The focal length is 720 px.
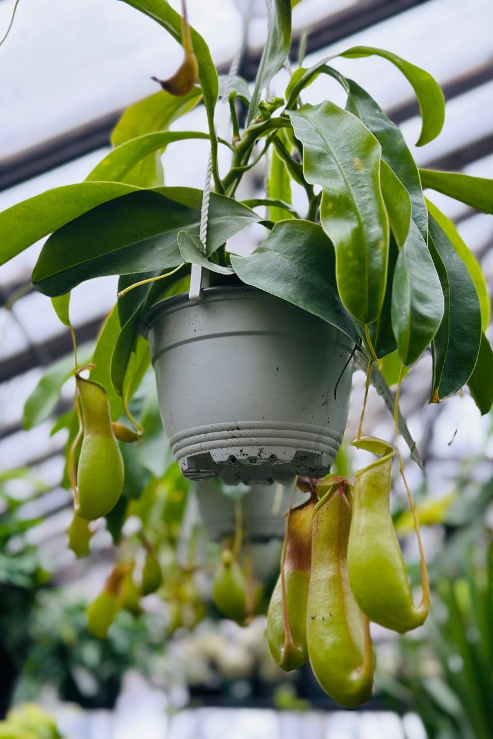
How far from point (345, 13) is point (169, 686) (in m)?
4.47

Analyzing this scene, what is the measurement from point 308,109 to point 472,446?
3.98m

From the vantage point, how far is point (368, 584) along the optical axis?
408 mm

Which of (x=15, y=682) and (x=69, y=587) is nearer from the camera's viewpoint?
(x=15, y=682)

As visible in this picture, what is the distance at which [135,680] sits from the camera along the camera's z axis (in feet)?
18.5

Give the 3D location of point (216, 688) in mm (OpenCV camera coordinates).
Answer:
(-215, 2302, 5164)

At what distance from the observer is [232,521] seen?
4.03ft

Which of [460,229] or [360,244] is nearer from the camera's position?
[360,244]

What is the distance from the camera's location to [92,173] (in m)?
0.73

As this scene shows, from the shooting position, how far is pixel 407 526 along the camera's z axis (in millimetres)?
2592

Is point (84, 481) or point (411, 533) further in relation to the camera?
point (411, 533)

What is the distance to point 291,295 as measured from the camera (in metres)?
0.53

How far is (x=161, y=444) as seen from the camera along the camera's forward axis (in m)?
1.06

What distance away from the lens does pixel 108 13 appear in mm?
1588

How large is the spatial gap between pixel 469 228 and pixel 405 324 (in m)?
2.97

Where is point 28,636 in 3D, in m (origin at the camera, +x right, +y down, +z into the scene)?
(-0.96, 1.18, 3.16)

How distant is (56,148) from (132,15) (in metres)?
0.40

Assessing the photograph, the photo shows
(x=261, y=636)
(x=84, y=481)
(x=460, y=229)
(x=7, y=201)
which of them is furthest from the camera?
(x=261, y=636)

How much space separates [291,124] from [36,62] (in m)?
1.25

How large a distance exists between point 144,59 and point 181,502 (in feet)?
3.57

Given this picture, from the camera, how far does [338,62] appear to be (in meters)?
2.09

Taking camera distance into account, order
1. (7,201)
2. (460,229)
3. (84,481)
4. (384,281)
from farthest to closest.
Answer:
1. (460,229)
2. (7,201)
3. (84,481)
4. (384,281)

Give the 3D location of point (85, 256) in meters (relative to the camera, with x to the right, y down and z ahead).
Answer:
(-0.14, -0.10, 0.61)
